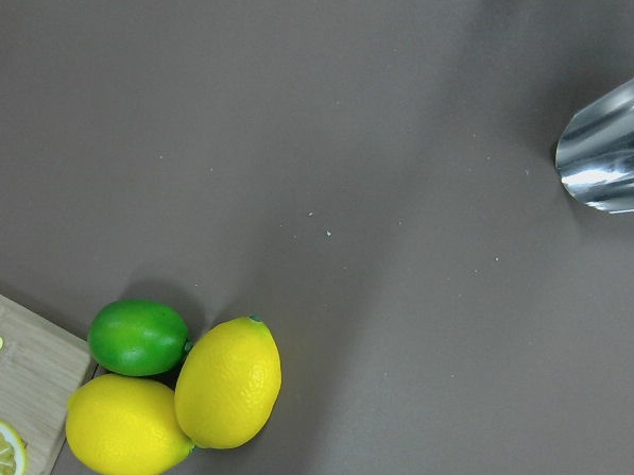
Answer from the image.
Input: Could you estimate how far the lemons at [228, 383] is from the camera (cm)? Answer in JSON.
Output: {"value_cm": 31.0}
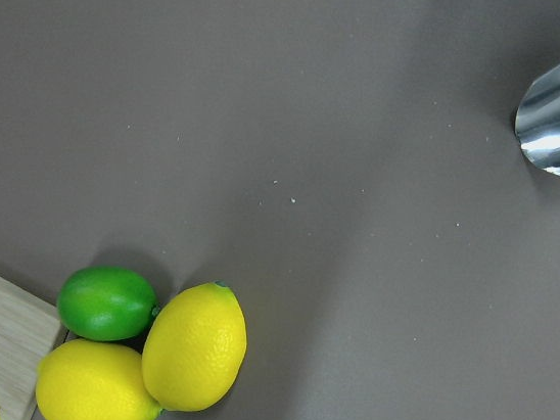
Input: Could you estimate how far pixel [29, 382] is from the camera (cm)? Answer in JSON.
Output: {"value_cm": 36.2}
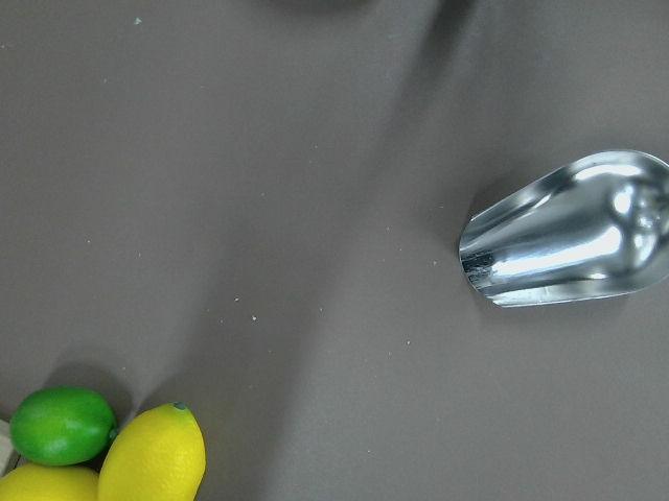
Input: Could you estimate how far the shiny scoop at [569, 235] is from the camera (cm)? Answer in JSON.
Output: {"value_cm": 34.2}
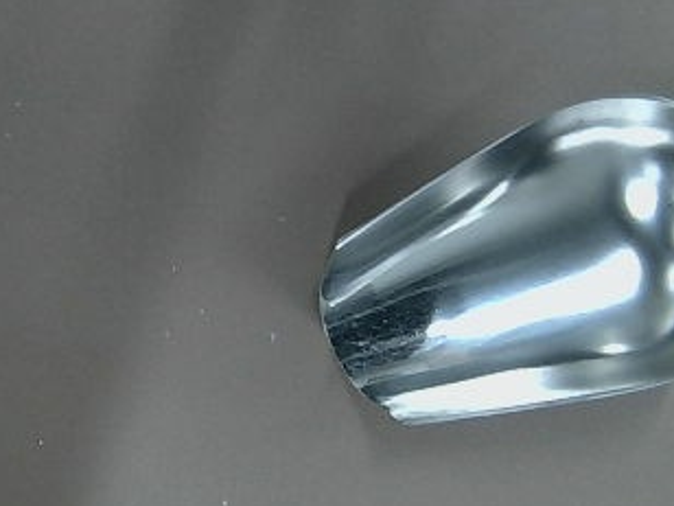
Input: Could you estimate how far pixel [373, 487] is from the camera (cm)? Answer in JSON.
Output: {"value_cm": 37.0}
